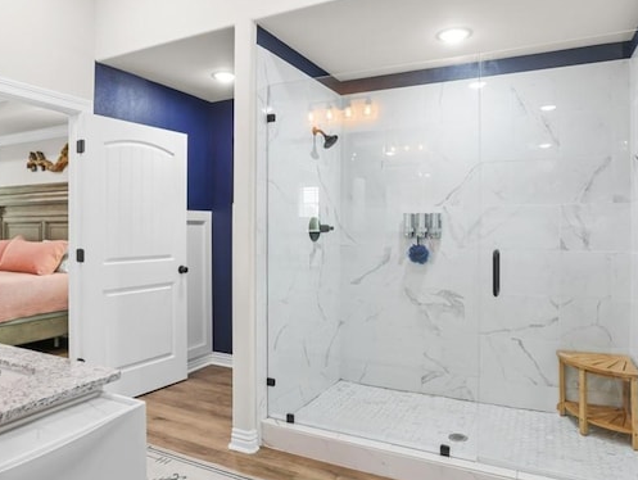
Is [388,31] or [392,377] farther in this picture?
[392,377]

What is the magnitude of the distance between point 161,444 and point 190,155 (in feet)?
7.79

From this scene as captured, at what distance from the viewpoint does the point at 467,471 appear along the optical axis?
2350 millimetres

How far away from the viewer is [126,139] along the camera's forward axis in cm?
350

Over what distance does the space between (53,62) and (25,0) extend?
14.0 inches

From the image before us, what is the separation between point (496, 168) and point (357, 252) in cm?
105

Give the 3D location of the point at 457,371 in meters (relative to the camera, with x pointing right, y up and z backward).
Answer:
(0.91, -0.87, -3.43)

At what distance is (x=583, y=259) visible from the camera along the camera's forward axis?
10.1 ft

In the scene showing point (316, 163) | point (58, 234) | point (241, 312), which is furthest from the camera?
point (58, 234)

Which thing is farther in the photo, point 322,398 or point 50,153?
point 50,153

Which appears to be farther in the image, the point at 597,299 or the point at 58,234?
the point at 58,234

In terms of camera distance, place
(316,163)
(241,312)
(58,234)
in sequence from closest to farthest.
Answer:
(241,312), (316,163), (58,234)

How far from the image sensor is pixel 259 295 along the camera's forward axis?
2900 mm

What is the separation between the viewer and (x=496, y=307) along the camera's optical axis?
3347mm

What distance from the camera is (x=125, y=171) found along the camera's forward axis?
11.5 feet

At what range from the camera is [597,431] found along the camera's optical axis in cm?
283

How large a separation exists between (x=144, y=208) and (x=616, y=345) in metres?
3.12

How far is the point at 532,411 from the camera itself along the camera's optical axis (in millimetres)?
3220

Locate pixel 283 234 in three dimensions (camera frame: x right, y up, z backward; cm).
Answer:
(-22, 4, -313)

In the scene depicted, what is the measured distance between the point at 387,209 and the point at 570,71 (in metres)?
1.38

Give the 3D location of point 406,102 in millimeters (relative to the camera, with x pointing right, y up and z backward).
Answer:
(568, 901, -3374)

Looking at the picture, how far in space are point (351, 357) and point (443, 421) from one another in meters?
0.84

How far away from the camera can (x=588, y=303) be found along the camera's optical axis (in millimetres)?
3086
